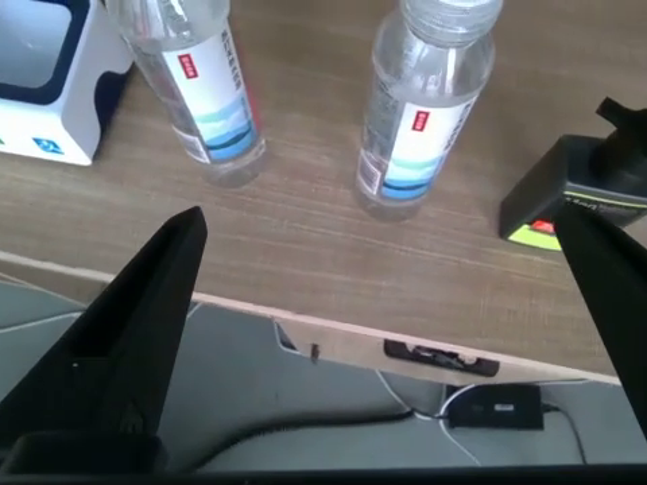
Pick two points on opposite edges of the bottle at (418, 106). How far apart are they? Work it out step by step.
Actual size ~ 5.0 cm
Edges: (370, 99), (468, 114)
Size in the image = sqrt((468 - 370)**2 + (114 - 99)**2) = 99 px
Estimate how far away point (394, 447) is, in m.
0.97
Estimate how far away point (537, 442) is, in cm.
98.5
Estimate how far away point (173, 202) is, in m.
0.34
